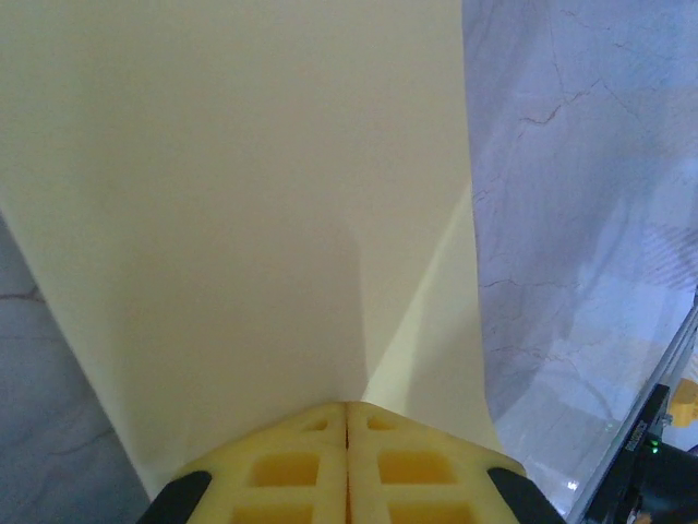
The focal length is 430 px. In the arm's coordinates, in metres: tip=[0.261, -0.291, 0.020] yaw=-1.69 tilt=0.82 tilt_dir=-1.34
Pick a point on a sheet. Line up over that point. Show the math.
Sheet: at (240, 197)
Spot straight below the gripper: (336, 420)
Offset right in the image ~ -0.022 m
Offset up in the image ~ 0.050 m
Image right, in the arm's axes = (cos(yaw), sin(yaw)) = (cos(-1.69), sin(-1.69)) = (-0.119, -0.993)
Image up, in the arm's axes = (-sin(yaw), cos(yaw)) = (0.993, -0.119)
Move = offset right * image right + offset up * image up = -0.022 * (-0.119, -0.993) + 0.050 * (0.993, -0.119) = (0.052, 0.016) m
Goal = tip + move = (0.261, -0.291) + (0.052, 0.016) = (0.313, -0.275) m
Length of the move = sqrt(0.052**2 + 0.016**2) = 0.054 m
Lined up already (within 0.02 m)? 0.054 >= 0.02, so no
